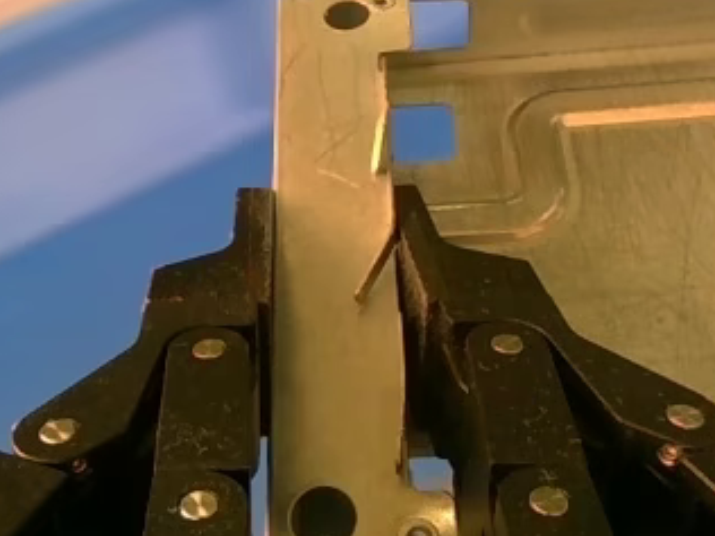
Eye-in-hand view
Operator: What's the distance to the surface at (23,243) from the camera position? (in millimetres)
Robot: Roughly 332 mm from the viewpoint.
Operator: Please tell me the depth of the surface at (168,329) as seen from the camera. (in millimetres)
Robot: The depth is 125 mm.
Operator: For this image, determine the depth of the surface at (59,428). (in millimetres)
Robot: 106 mm or so.
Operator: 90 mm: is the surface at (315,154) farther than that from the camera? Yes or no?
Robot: yes
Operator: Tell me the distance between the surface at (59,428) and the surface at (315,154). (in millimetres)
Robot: Just about 76 mm.
